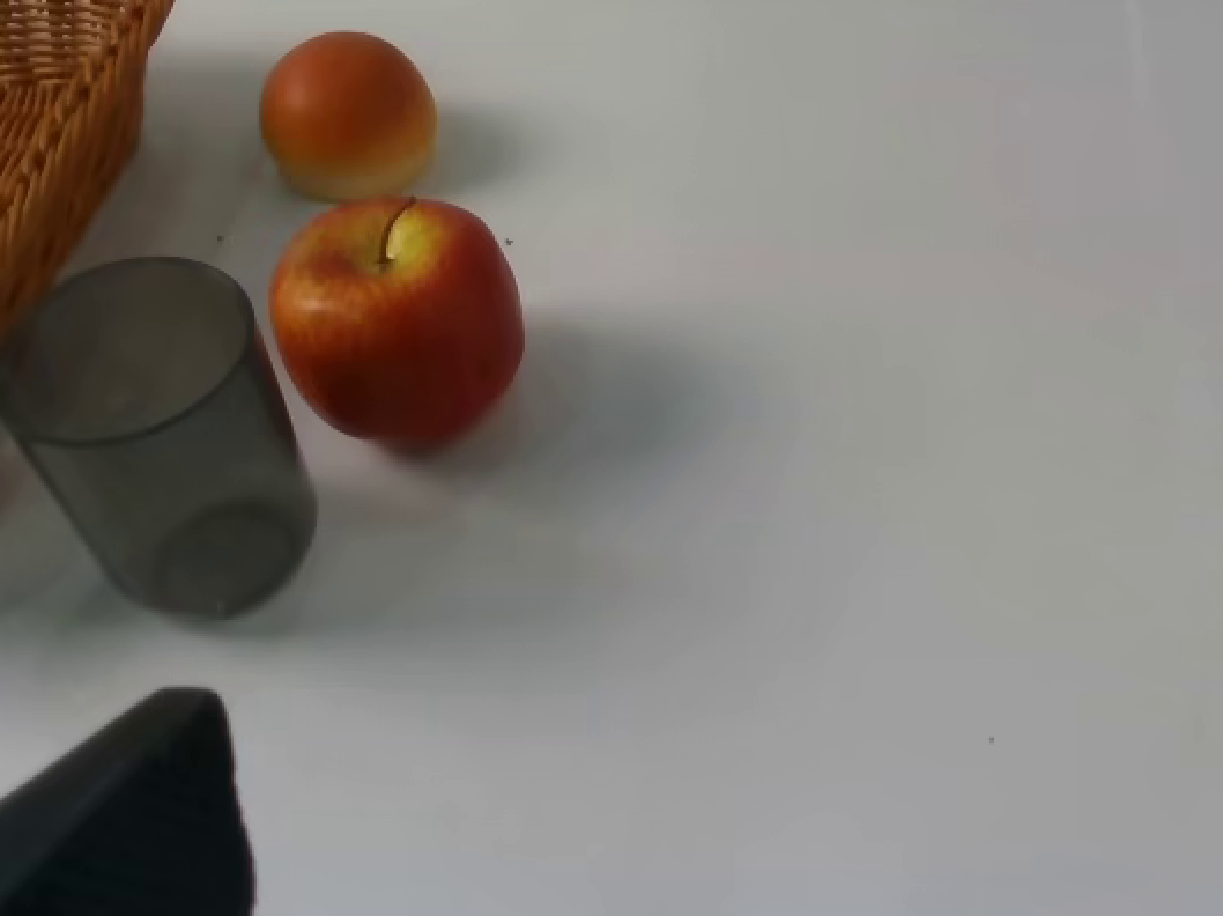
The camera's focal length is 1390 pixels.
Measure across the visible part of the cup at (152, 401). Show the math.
Real size ≈ 11.0 cm
Endpoints: (69, 278), (279, 588)
Apparent size = √((279 - 69)² + (588 - 278)²) = 374 px
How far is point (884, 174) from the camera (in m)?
0.560
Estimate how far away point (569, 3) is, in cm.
64.8
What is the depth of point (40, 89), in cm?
58.3
